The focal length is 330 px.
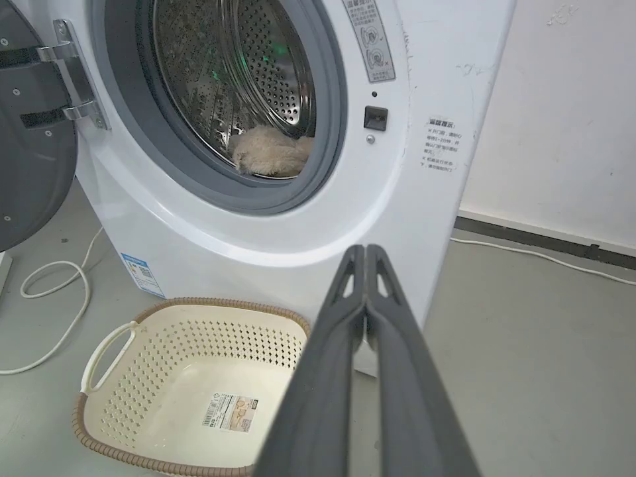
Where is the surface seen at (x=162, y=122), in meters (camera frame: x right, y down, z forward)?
(-0.229, -0.172, 0.504)

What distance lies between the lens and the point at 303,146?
1.871 ft

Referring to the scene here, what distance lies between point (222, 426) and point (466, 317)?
0.53 metres

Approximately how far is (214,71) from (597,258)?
994mm

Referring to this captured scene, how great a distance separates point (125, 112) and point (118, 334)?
32.1 centimetres

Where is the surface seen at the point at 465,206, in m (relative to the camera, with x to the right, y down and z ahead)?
(0.414, -0.091, 0.874)

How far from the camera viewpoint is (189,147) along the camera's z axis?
1.756 ft

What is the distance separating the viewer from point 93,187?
0.58 meters

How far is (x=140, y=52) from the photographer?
1.522 ft

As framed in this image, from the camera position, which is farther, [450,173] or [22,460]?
[22,460]

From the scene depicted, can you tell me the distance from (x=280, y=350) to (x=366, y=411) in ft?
0.60

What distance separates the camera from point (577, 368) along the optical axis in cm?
58.2

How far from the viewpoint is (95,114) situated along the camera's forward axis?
485mm

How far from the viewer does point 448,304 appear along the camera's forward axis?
72.9cm

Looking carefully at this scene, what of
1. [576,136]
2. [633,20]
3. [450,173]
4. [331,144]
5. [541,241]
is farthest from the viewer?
[541,241]

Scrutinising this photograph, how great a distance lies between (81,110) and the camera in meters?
0.47

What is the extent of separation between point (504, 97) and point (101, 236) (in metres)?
1.11

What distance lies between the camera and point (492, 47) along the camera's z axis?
8.74 inches

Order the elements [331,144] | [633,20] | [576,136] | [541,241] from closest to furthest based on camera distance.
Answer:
[331,144]
[633,20]
[576,136]
[541,241]

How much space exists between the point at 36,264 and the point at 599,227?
4.785 ft

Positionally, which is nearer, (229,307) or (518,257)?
(229,307)

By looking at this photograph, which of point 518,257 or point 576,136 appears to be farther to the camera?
point 518,257

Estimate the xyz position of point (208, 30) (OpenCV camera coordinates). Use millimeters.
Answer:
(-176, -333, 532)
